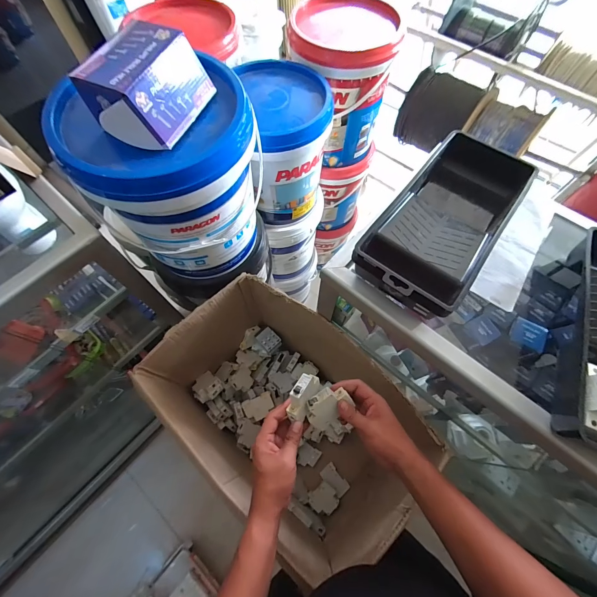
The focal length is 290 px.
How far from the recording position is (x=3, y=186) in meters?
0.546

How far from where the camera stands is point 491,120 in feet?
4.016

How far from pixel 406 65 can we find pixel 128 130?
7.148ft

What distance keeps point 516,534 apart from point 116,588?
5.082ft

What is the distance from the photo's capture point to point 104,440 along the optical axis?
3.752 ft

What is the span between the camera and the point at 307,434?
89.4 cm

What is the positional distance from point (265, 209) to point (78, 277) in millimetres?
626

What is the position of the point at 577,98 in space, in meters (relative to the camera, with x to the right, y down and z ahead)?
(1.032, -0.737, 1.088)

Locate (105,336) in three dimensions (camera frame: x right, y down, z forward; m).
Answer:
(-0.711, 0.140, 1.083)

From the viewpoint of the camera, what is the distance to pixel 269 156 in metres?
0.712

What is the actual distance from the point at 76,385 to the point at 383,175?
2.018m

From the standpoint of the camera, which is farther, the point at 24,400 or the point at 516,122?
the point at 516,122

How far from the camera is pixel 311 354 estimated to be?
94.7cm

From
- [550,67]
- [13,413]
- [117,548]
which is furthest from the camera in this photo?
[117,548]

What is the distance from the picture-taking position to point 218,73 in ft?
1.563

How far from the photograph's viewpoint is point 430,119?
132.0 centimetres

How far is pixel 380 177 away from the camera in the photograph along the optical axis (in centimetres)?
202.6

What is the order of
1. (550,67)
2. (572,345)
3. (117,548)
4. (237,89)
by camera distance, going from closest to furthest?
(572,345) → (237,89) → (550,67) → (117,548)

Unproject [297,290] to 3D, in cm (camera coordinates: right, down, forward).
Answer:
(-0.5, -3.5, 136.4)

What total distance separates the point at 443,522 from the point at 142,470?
1424 mm

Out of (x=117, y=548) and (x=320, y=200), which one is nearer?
(x=320, y=200)

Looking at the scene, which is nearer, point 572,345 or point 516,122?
point 572,345

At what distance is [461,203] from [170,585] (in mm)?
1489
